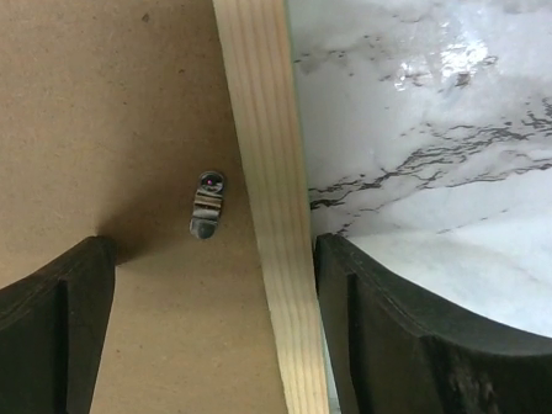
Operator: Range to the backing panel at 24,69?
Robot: approx. 0.129 metres
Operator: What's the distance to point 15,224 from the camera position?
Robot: approx. 0.156 metres
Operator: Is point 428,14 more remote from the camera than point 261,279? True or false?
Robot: false
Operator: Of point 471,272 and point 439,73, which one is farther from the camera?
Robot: point 471,272
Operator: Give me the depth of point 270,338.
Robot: approx. 0.184 metres
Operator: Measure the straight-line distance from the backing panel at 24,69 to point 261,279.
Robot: approx. 0.100 metres
